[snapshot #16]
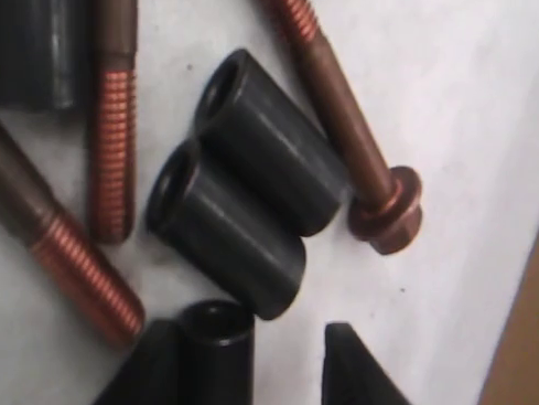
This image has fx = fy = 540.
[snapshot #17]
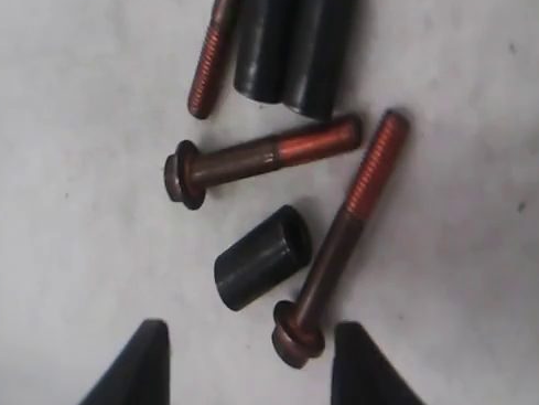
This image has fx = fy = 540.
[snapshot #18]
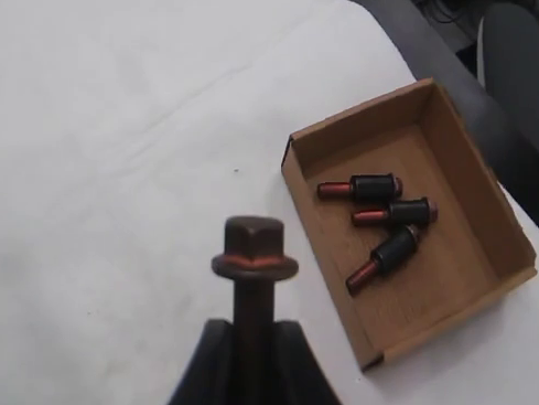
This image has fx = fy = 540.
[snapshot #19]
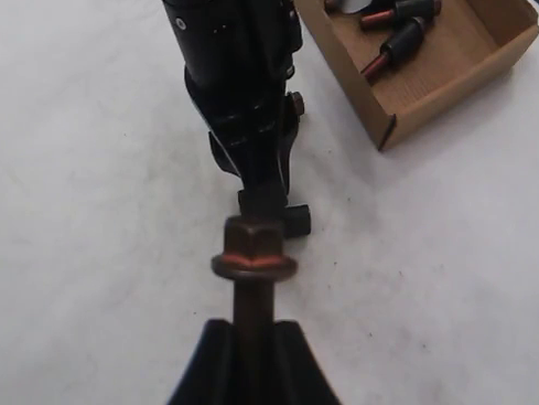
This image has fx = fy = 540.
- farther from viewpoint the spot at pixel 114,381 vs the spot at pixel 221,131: The spot at pixel 114,381.
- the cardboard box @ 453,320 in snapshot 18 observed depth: 31.0 cm.
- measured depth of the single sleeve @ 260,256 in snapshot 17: 16.1 cm.
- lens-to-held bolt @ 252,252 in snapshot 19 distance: 11.6 cm.
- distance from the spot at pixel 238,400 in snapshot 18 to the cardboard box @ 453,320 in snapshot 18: 22.9 cm.
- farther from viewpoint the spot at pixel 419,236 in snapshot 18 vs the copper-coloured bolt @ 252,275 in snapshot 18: The spot at pixel 419,236 in snapshot 18.
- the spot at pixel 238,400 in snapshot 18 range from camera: 11.0 cm.
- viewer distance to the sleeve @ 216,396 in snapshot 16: 11.3 cm.
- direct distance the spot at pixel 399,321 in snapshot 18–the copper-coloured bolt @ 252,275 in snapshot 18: 25.9 cm.
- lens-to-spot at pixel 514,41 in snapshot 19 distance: 34.4 cm.
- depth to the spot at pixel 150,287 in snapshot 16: 12.0 cm.
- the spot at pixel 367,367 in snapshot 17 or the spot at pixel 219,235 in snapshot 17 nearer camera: The spot at pixel 367,367 in snapshot 17.
